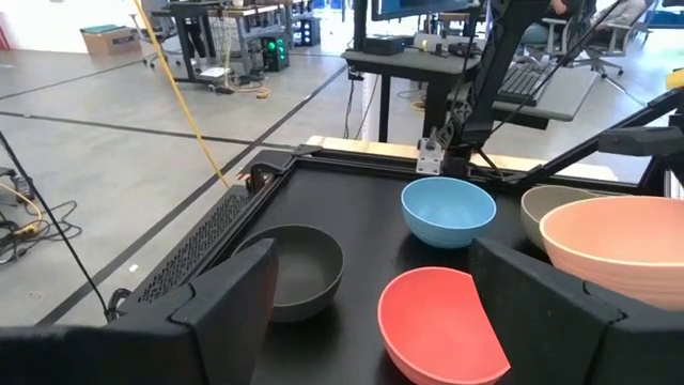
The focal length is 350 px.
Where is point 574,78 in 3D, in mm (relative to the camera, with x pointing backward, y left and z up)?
(-1243, -834, 429)

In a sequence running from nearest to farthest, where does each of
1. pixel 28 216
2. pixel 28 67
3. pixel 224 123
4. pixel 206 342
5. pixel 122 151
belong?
pixel 206 342 → pixel 28 216 → pixel 122 151 → pixel 224 123 → pixel 28 67

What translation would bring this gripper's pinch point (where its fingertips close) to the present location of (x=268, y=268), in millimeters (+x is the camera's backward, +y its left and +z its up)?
(15, 31, -1)

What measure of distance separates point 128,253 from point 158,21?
424.7cm

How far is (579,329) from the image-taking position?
0.064 metres

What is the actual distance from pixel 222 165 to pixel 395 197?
2.284m

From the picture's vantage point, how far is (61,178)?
252.6cm

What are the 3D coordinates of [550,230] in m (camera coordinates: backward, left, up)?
(-0.358, -0.215, -0.035)

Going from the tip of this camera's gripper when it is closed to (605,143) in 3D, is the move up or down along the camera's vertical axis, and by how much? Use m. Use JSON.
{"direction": "up", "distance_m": 0.068}

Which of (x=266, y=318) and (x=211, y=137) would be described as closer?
(x=266, y=318)

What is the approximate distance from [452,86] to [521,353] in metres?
1.139

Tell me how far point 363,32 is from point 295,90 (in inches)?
130.99

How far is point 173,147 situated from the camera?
3005mm

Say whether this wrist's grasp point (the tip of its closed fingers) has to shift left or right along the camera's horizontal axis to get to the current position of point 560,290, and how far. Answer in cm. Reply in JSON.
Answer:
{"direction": "right", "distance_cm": 3.4}

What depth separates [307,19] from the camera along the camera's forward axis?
5.948 metres

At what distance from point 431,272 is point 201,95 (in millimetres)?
4426

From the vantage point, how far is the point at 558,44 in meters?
3.950

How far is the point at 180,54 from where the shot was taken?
16.797 feet

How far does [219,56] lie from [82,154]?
2.633 meters

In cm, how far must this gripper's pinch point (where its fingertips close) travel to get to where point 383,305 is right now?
30.9

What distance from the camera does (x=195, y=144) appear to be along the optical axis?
303.1 centimetres

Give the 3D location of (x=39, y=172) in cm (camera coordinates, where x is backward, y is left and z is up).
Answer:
(-258.1, 230.9, 18.0)

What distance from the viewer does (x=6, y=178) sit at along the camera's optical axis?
7.740 ft

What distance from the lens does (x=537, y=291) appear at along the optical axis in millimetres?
75

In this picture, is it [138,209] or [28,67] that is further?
[28,67]

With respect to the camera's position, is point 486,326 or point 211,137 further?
point 211,137

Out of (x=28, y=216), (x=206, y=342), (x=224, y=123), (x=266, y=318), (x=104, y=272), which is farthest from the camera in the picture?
(x=224, y=123)
